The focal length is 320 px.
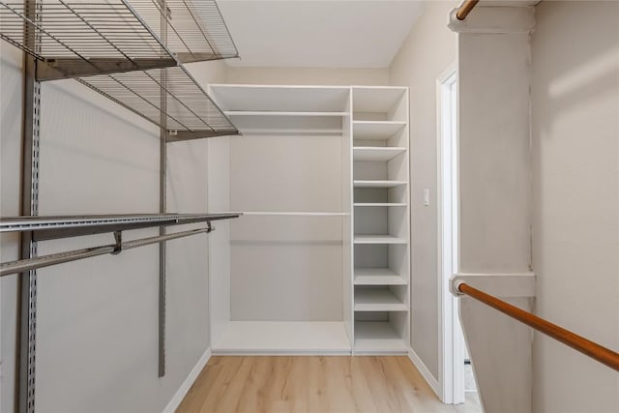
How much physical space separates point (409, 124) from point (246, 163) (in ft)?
4.72

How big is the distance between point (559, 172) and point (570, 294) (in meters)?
0.36

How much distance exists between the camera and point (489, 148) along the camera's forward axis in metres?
1.08

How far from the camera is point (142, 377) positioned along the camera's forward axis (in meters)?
1.41

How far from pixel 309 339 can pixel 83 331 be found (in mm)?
1743

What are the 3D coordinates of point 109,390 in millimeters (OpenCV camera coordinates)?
(-734, 676, 1185)

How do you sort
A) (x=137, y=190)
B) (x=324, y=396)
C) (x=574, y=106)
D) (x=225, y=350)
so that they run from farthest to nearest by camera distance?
(x=225, y=350)
(x=324, y=396)
(x=137, y=190)
(x=574, y=106)

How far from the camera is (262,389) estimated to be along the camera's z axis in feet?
6.34

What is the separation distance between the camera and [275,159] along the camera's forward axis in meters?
2.92

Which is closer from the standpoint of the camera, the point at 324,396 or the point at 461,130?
the point at 461,130

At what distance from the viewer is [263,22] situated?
7.30 feet

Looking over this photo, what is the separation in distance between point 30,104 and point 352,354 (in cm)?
228

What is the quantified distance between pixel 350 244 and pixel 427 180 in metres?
0.67

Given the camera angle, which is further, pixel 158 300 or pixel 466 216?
pixel 158 300

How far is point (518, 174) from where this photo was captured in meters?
1.09

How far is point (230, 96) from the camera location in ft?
8.13

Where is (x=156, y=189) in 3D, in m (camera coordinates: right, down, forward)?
(-0.72, -0.08, 1.52)

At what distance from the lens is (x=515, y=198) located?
109cm

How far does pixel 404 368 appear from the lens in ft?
7.22

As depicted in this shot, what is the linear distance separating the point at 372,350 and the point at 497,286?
1517 mm

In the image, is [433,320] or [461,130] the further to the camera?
[433,320]

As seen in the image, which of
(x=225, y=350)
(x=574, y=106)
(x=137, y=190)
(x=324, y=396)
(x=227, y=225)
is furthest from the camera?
(x=227, y=225)

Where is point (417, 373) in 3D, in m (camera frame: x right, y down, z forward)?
(0.71, 1.10, 2.13)
